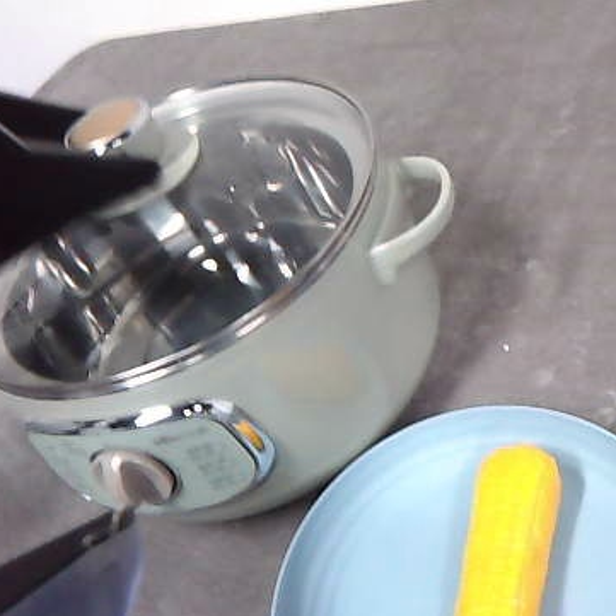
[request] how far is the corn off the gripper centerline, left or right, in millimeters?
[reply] Right: 40 mm.
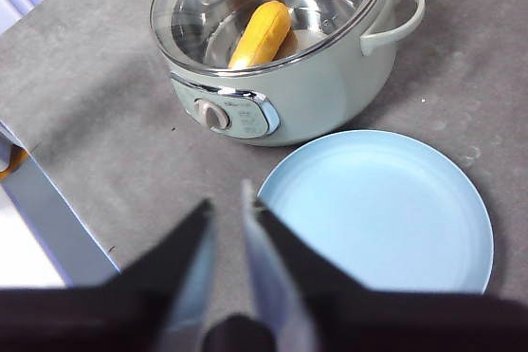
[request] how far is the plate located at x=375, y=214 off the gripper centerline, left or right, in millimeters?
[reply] Right: 131 mm.
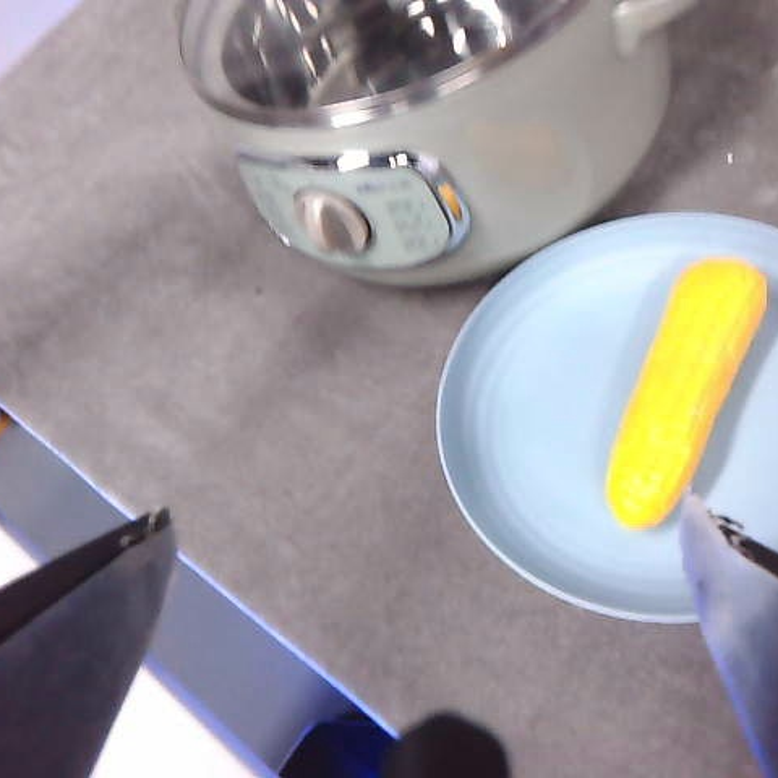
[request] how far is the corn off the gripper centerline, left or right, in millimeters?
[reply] Right: 106 mm.
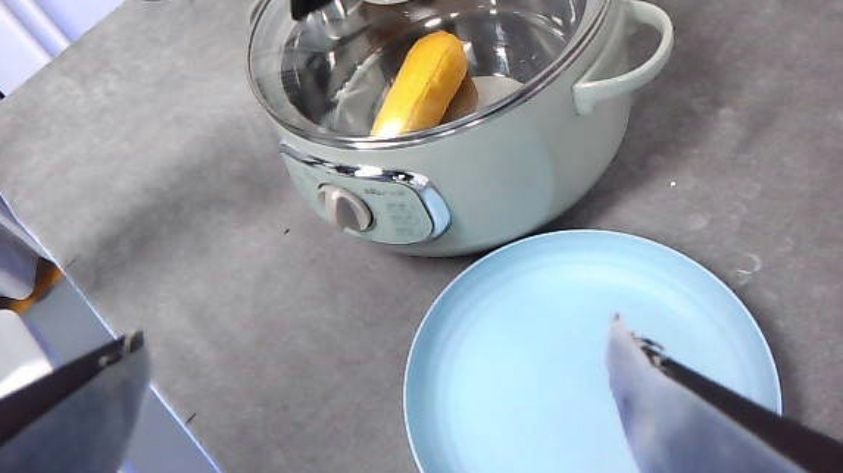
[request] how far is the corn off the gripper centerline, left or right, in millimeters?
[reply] Right: 24 mm.
